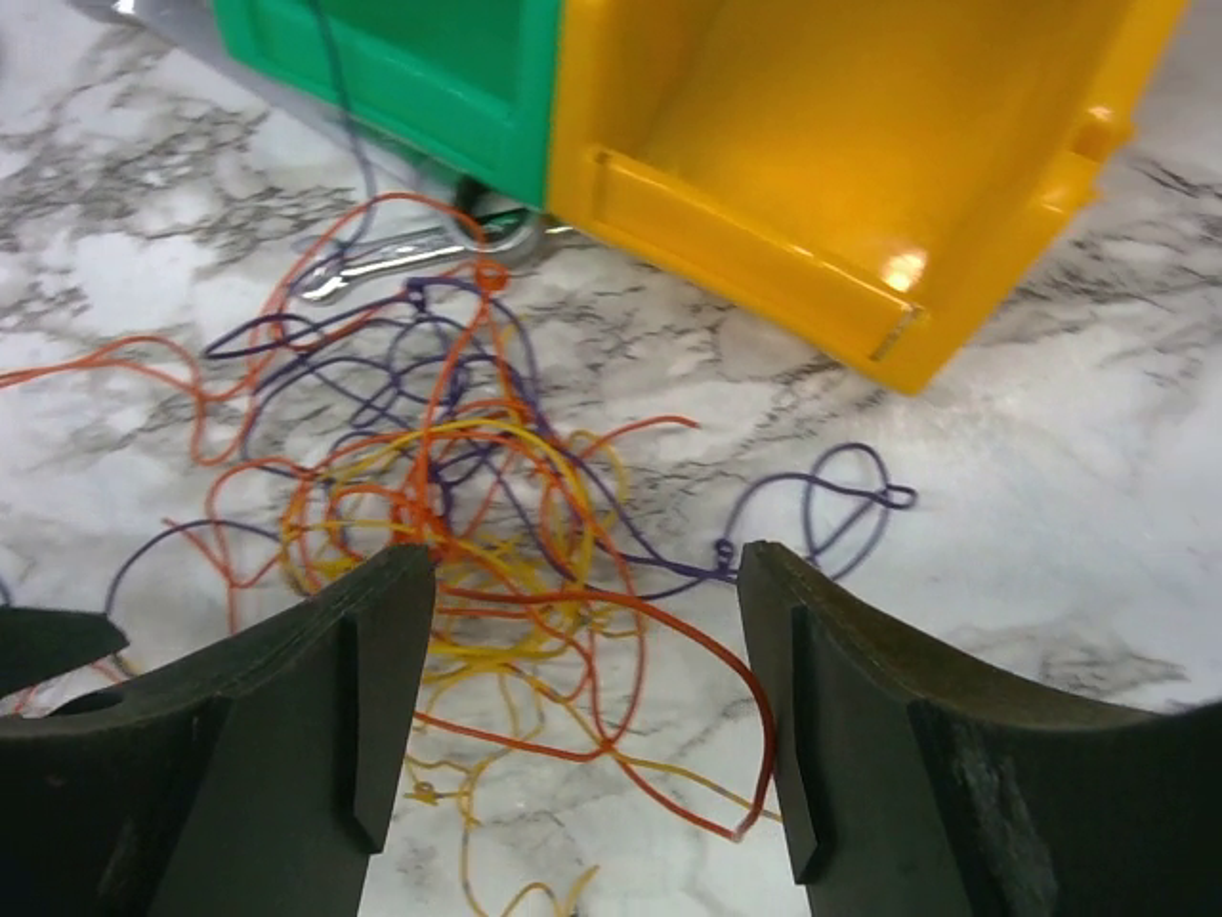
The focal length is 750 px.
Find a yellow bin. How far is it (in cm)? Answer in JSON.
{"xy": [860, 170], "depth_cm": 23.2}
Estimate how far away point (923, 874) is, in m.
0.07
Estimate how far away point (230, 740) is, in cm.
7.2
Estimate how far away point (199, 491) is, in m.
0.28
